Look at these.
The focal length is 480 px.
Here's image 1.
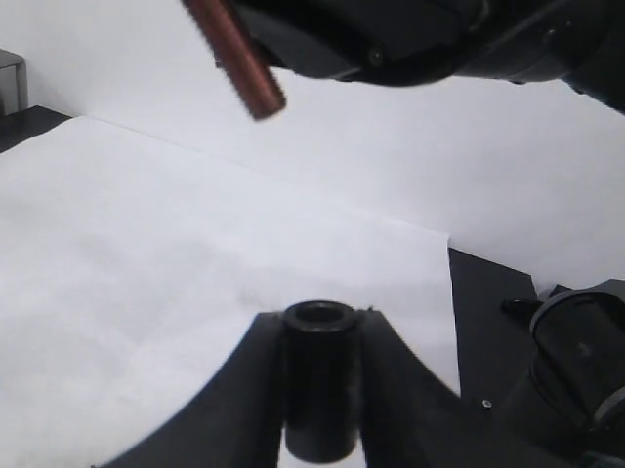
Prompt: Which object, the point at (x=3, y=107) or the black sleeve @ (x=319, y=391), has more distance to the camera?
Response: The point at (x=3, y=107).

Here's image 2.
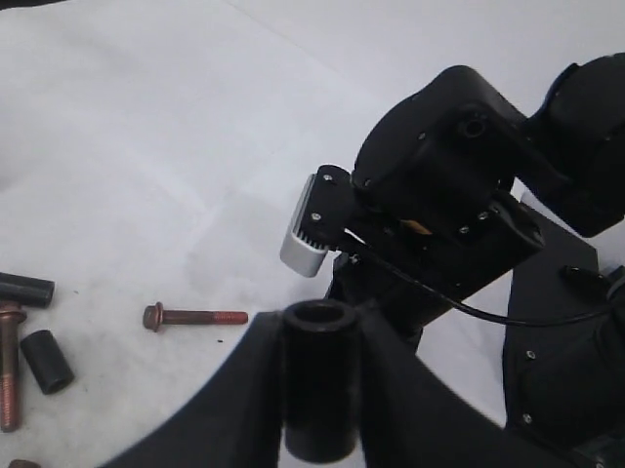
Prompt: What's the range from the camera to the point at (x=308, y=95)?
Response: Around 62.1 cm.

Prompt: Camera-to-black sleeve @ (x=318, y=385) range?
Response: Around 10.0 cm.

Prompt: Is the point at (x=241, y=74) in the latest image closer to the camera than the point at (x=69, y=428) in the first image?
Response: Nope.

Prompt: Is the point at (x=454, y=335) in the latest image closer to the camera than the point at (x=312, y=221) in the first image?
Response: Yep.

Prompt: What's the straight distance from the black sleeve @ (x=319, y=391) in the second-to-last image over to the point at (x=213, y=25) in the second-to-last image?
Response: Around 8.9 cm.

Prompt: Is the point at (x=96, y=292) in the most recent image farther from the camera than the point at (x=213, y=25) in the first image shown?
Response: Yep.

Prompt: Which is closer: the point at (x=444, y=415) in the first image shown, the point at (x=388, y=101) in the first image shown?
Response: The point at (x=444, y=415) in the first image shown.

